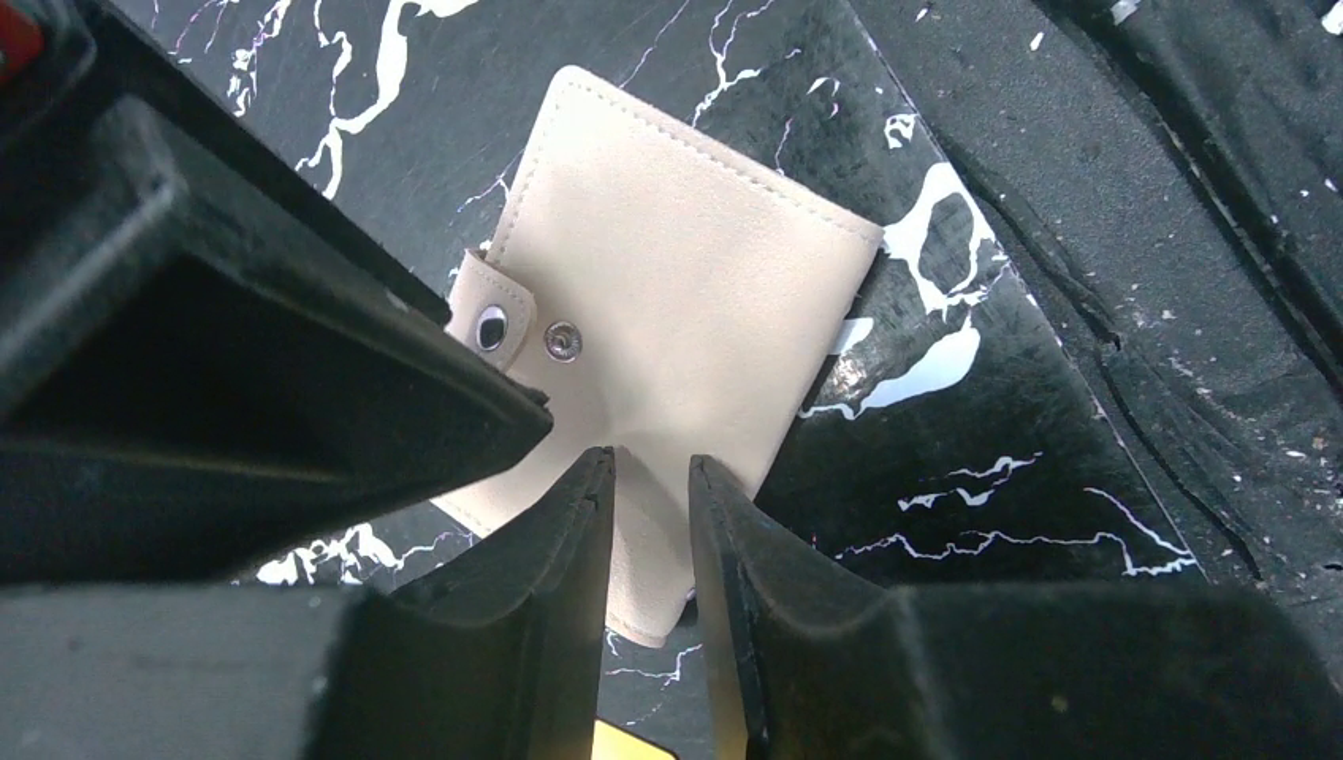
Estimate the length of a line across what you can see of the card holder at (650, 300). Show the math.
Actual size ≈ 7.9 cm
Opposite edges: (457, 279), (779, 442)
Size in pixels = √((779 − 457)² + (442 − 279)²) = 361 px
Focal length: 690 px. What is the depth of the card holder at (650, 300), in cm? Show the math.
Distance from the camera = focal length × actual size ÷ size in pixels = 690 × 7.9 ÷ 361 = 15.1 cm
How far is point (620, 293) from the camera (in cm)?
14.1
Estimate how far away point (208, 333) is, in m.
0.066
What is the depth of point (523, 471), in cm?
16.1
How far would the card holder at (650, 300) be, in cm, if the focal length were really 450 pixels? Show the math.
Distance from the camera = focal length × actual size ÷ size in pixels = 450 × 7.9 ÷ 361 = 9.8 cm
